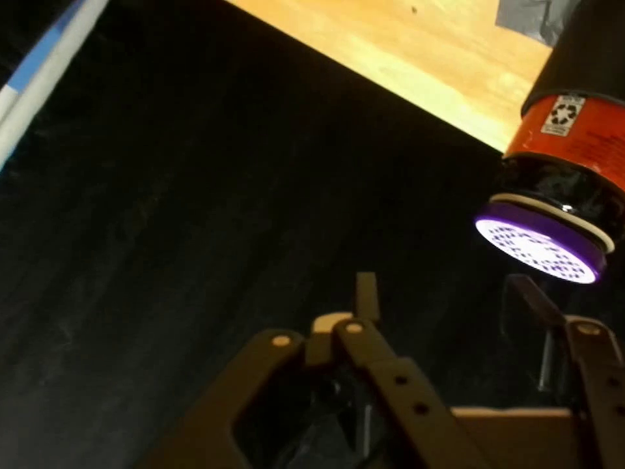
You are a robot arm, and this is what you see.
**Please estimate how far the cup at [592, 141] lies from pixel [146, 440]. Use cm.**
Around 72.0 cm, point to point.

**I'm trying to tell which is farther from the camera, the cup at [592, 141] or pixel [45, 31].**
Pixel [45, 31] is further away.

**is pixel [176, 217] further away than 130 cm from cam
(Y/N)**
N

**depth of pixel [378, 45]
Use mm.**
I'd say 417 mm.

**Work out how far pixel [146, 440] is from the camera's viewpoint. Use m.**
0.722 m from the camera.

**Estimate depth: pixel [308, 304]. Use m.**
It's 0.715 m away.

